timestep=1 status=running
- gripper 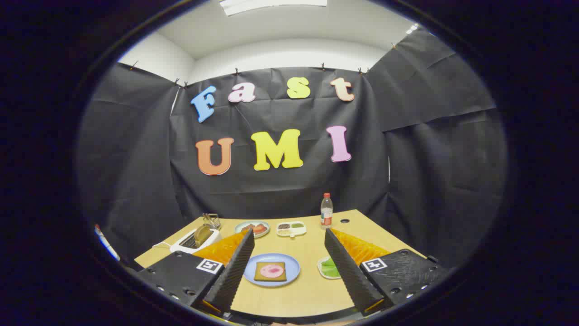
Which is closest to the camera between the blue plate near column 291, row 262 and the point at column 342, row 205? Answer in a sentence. The blue plate near column 291, row 262 is closest.
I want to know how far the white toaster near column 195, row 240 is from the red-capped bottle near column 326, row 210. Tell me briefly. Approximately 612 millimeters.
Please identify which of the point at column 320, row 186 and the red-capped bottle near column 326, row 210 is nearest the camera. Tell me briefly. the red-capped bottle near column 326, row 210
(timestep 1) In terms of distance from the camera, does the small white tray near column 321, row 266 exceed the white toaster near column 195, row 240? yes
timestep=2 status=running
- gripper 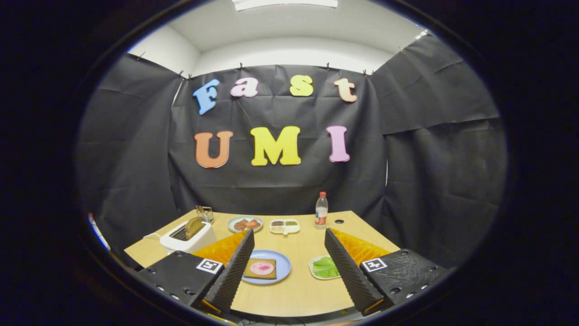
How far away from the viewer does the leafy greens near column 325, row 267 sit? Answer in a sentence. It's about 375 millimeters away.
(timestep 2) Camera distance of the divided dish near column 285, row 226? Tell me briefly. 726 millimeters from the camera.
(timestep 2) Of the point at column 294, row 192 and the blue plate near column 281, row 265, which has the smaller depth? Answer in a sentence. The blue plate near column 281, row 265 is nearer the lens.
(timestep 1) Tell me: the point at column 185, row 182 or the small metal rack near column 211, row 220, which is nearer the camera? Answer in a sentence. The small metal rack near column 211, row 220 is closest.
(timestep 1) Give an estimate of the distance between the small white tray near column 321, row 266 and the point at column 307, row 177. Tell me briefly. Around 740 millimeters, point to point.
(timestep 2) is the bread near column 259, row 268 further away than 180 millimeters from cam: yes
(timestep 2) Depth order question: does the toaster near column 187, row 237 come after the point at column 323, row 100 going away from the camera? no
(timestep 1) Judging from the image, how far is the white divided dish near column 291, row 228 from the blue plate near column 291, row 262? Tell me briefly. Close to 318 millimeters.
